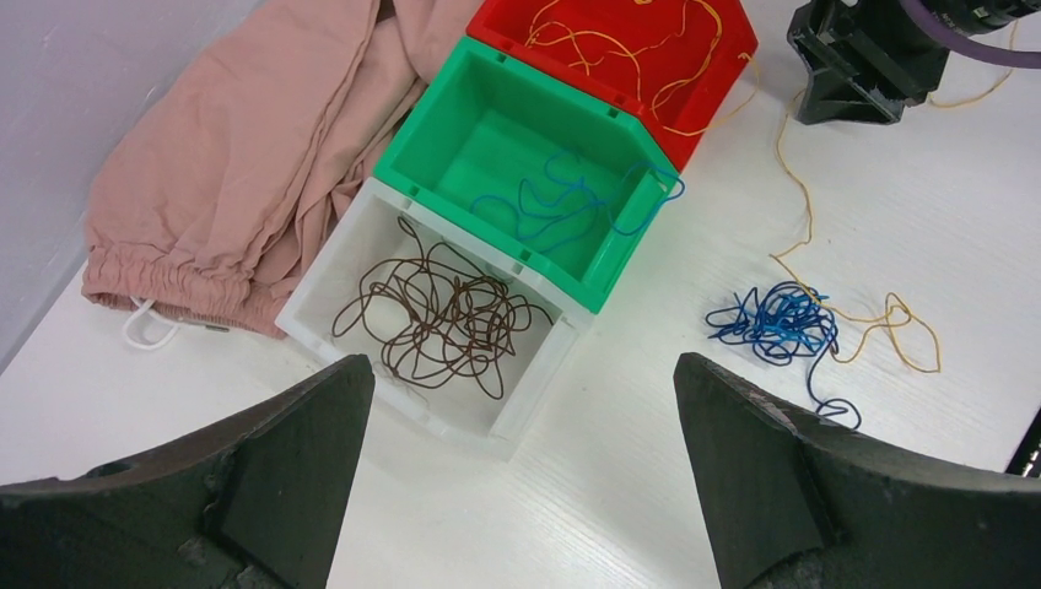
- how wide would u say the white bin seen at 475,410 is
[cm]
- 12.0 cm
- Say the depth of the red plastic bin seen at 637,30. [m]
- 0.433 m
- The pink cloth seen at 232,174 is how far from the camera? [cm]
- 39.0 cm
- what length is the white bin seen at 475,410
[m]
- 0.179 m
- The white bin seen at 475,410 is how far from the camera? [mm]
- 396 mm
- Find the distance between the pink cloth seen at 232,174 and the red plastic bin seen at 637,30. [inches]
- 13.3 in
